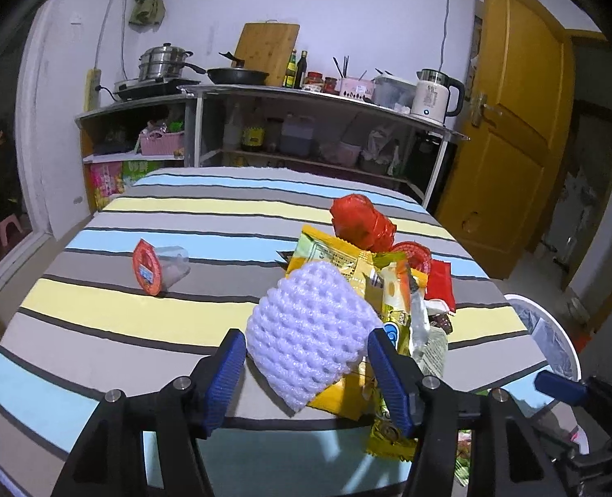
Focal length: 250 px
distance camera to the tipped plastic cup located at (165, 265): 185 mm
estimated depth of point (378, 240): 193 mm
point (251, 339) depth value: 123 mm
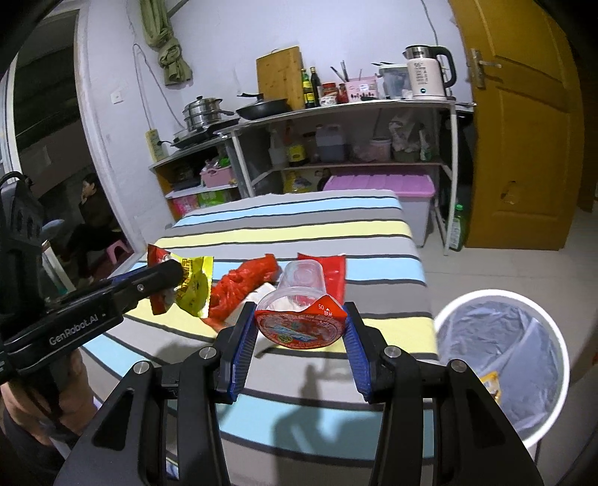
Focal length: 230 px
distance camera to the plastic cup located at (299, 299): 108 mm
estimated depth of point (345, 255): 327 mm
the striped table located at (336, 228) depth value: 394 mm
